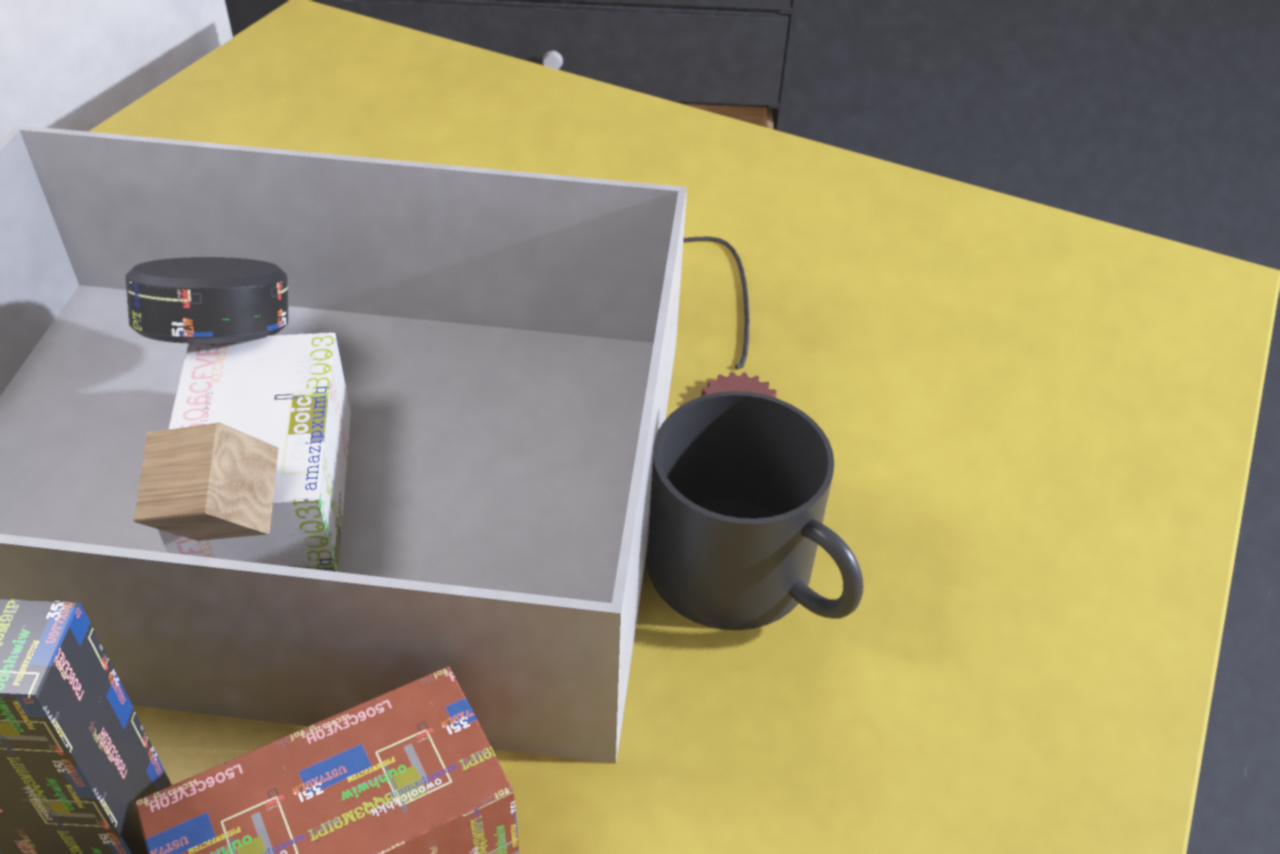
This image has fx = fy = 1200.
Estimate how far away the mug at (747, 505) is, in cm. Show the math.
Real span: about 12.2 cm
Opposite edges: (734, 391), (761, 626)
Apparent span = sqrt((761 - 734)^2 + (626 - 391)^2) = 237 px
Distance from the camera = focal length * real span / apparent span = 1200 * 12.2 / 237 = 61.8 cm
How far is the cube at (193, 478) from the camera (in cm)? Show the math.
Real span: about 5.9 cm
Opposite edges: (141, 473), (273, 488)
Apparent span = sqrt((273 - 141)^2 + (488 - 473)^2) = 133 px
Distance from the camera = focal length * real span / apparent span = 1200 * 5.9 / 133 = 53.2 cm
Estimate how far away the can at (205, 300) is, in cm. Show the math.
Real span: about 8.2 cm
Opposite edges: (127, 300), (287, 300)
Apparent span = 287 - 127 = 160 px
Distance from the camera = focal length * real span / apparent span = 1200 * 8.2 / 160 = 61.5 cm
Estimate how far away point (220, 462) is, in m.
0.545
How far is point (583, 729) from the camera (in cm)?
54.4
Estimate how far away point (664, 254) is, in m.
0.718
